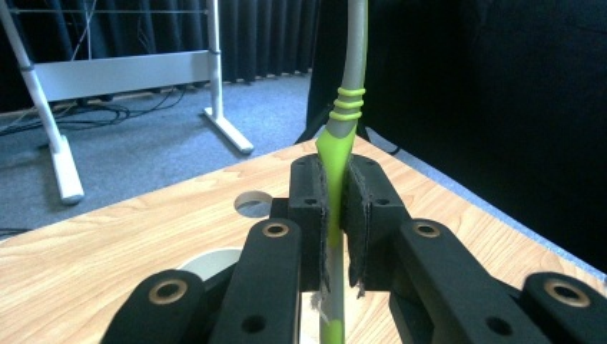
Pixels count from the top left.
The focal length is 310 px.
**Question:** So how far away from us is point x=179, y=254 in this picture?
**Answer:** 12.1 in

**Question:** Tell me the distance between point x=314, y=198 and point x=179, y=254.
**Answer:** 10.5 in

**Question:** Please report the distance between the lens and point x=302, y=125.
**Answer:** 74.7 in

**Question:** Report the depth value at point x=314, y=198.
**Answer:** 3.2 in

